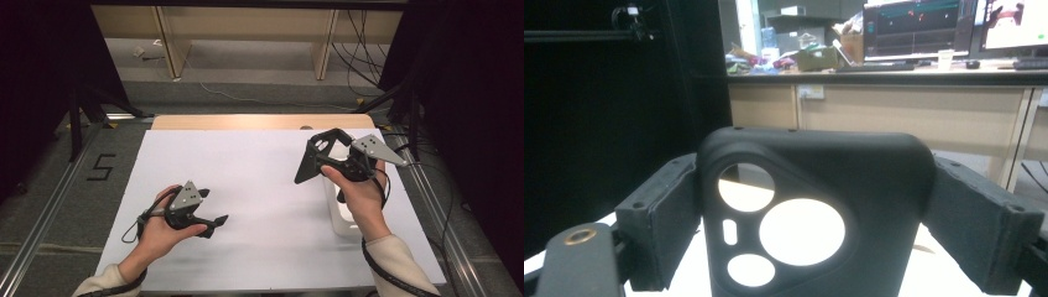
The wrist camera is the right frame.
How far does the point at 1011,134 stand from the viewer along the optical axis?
1289 mm

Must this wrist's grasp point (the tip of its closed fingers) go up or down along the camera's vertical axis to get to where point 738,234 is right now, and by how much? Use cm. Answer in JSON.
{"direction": "down", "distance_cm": 2.3}

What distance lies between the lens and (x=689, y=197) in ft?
0.298

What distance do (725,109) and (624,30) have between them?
0.578 m

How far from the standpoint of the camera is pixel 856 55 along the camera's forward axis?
1792 millimetres

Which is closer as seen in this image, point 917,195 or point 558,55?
point 917,195

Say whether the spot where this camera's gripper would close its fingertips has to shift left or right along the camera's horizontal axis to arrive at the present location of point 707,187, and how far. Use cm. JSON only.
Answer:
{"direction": "left", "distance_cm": 3.5}

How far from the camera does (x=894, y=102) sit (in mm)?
1493

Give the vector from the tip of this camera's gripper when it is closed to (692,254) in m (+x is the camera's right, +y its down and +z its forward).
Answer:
(-0.151, 0.154, 0.295)

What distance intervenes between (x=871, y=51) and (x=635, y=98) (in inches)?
55.94

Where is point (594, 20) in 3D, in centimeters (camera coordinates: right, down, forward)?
(-82.8, -55.3, 114.9)

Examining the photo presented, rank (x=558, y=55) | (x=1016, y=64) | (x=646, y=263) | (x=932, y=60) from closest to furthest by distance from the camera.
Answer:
(x=646, y=263) → (x=558, y=55) → (x=1016, y=64) → (x=932, y=60)

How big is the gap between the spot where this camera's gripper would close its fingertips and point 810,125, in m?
1.700

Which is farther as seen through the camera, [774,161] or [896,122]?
[896,122]

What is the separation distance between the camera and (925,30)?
1558 millimetres

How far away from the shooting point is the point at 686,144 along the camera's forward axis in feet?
5.256

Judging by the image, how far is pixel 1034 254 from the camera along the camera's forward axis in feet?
0.223

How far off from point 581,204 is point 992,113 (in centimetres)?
192.1

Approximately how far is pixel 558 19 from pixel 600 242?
1.402m

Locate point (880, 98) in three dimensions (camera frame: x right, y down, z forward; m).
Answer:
(0.534, -0.285, 1.517)

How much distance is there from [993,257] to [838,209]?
4.3 centimetres

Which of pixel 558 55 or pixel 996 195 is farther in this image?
pixel 558 55

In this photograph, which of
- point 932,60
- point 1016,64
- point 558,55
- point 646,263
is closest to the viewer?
point 646,263

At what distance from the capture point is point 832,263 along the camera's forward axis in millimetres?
95

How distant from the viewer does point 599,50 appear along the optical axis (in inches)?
44.95

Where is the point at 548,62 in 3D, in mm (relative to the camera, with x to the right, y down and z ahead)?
(-886, -322, 994)

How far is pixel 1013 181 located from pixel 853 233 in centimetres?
169.6
